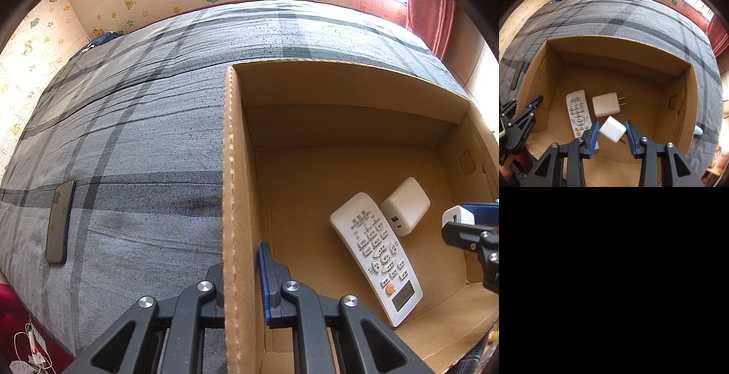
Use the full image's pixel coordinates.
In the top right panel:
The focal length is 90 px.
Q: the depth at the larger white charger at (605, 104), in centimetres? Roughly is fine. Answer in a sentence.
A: In this image, the depth of the larger white charger at (605, 104) is roughly 17 centimetres.
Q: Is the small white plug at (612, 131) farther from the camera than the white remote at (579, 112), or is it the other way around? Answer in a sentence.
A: Out of the small white plug at (612, 131) and the white remote at (579, 112), the one further from the camera is the white remote.
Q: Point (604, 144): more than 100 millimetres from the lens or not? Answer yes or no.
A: Yes
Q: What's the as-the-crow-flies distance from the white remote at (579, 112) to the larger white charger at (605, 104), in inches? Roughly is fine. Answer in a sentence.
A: The white remote at (579, 112) and the larger white charger at (605, 104) sit about 2 inches from each other.
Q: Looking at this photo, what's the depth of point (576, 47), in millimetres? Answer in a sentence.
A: Point (576, 47) has a depth from the camera of 139 millimetres.
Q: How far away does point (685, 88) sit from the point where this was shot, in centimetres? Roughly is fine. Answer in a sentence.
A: Point (685, 88) is at a depth of 11 centimetres.
